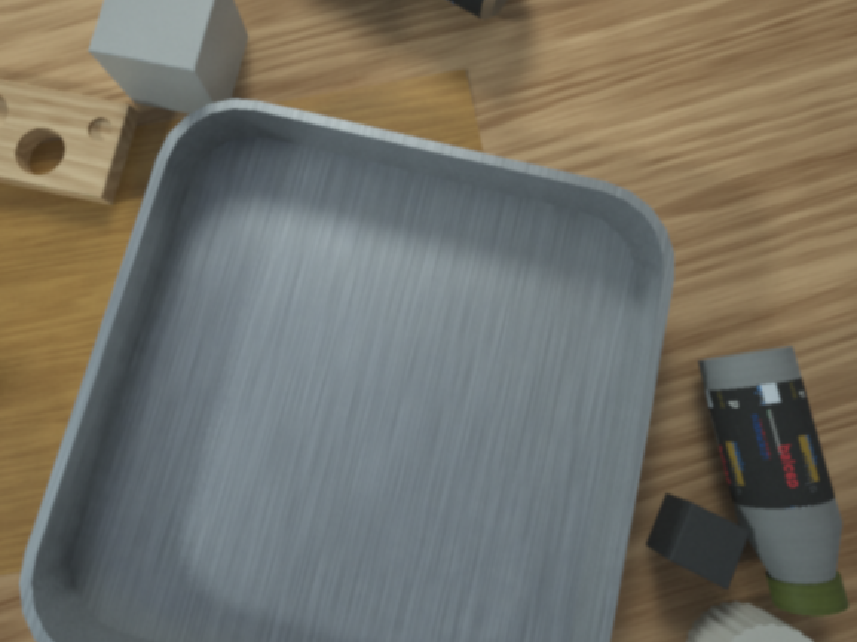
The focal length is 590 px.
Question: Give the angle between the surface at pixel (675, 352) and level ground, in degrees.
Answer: 0

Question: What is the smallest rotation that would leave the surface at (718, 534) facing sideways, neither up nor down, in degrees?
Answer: 90

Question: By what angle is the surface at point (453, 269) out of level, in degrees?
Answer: 0

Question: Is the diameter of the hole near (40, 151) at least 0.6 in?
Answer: Yes

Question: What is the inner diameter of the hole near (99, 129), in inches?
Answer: 0.6

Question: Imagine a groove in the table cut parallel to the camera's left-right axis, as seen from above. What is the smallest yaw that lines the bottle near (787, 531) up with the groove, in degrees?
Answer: 80

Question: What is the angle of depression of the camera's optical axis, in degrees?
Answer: 82

